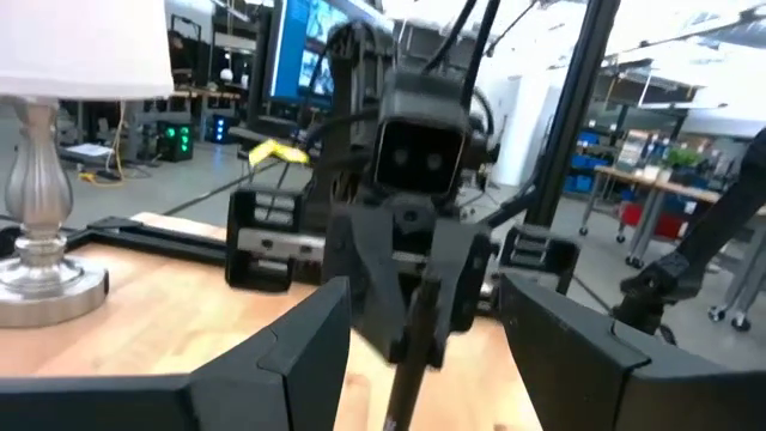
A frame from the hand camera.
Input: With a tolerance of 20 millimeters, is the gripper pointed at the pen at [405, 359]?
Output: No
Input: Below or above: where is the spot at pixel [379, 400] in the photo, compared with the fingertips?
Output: The spot at pixel [379, 400] appears below the fingertips in the photo.
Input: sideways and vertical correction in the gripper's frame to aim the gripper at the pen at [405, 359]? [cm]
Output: You'd move 0.4 centimeters left and 3.2 centimeters down.
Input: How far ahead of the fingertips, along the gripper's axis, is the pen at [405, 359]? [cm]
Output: 0.8 centimeters along the approach axis.
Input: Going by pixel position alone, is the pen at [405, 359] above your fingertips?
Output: No.
